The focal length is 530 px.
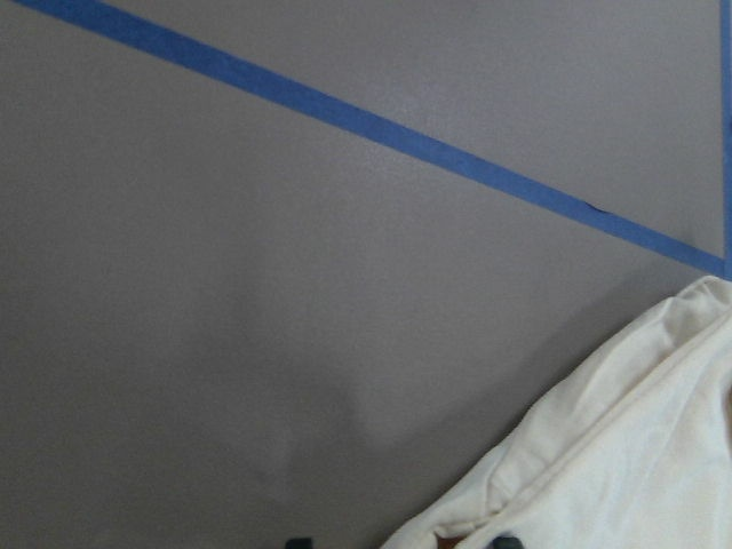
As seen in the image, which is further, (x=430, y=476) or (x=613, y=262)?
(x=613, y=262)

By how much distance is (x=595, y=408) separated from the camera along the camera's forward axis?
0.194 metres

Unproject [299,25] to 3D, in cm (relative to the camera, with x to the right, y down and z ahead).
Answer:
(-2.3, -8.4, 17.8)

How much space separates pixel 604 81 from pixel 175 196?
19.7cm

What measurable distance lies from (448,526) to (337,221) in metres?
0.101

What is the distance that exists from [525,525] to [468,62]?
167mm

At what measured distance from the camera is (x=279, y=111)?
0.170m

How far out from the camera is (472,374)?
0.186 meters

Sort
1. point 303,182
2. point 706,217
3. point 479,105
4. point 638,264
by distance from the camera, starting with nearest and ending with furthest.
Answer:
point 303,182
point 479,105
point 638,264
point 706,217

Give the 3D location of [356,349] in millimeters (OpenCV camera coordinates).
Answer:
(-3, 23, 169)

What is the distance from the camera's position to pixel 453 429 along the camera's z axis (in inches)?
7.08

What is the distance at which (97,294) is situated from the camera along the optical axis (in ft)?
0.458

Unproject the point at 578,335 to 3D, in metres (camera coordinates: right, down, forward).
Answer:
(0.084, 0.023, 0.210)

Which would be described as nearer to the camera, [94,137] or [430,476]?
[94,137]

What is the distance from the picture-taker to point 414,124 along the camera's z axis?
19.2 cm

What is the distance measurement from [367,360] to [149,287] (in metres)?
0.069

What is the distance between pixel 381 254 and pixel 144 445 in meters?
0.090

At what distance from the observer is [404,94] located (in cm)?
19.2

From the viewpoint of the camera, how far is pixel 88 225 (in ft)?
0.463

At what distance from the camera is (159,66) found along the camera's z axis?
0.155m

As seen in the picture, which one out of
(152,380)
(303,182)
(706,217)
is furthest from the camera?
(706,217)

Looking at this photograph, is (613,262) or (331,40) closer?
(331,40)

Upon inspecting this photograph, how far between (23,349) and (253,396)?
0.059 m
